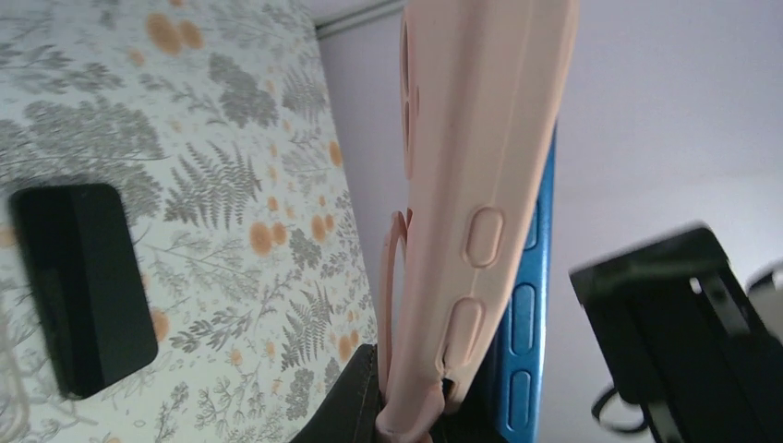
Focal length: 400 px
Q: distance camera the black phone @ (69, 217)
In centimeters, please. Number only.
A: 27.8
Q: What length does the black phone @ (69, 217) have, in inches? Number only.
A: 5.7
